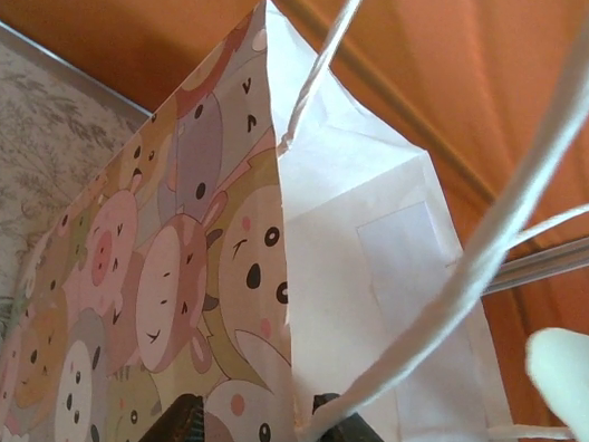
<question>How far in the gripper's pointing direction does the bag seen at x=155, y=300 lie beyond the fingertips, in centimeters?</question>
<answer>5.9 cm</answer>
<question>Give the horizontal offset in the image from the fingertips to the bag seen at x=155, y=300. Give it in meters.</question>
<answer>0.036 m to the left</answer>
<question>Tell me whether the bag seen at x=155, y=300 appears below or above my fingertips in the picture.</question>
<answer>above</answer>
